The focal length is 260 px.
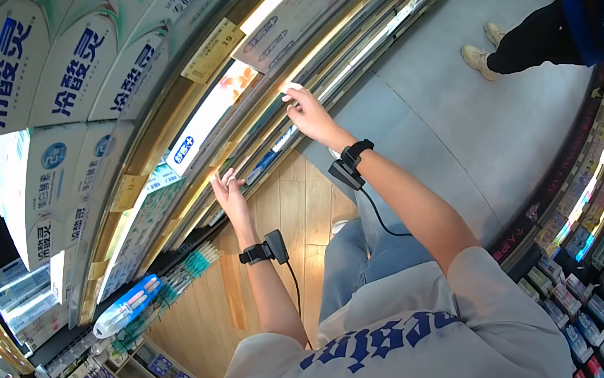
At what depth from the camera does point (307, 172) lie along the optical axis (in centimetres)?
138.2

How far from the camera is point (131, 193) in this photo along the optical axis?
10.09 inches

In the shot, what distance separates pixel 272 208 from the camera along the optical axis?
1465mm

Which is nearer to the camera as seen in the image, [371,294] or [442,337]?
[442,337]

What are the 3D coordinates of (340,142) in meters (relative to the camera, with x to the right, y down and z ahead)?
(0.067, -0.081, 0.436)

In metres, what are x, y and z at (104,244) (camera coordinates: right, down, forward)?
(-0.286, 0.082, 0.283)

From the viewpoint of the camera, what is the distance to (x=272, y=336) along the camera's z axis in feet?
1.227

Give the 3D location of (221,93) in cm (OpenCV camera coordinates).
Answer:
(-13.0, -15.6, 37.9)

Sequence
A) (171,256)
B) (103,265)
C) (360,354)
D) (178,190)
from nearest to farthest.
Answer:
(360,354)
(103,265)
(178,190)
(171,256)

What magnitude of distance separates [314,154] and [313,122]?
893 mm

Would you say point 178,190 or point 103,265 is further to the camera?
point 178,190

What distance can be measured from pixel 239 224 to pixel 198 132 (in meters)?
0.205

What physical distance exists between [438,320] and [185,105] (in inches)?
14.45

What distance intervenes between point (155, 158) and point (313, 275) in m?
1.435

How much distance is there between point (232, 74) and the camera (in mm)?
369

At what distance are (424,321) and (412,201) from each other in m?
0.169

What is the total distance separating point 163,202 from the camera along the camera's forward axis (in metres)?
0.438

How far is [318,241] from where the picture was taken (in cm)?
147.4

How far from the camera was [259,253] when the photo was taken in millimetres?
489

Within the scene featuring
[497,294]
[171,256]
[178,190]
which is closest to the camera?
[497,294]

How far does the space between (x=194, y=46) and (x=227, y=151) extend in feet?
1.054

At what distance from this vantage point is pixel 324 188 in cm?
139.1
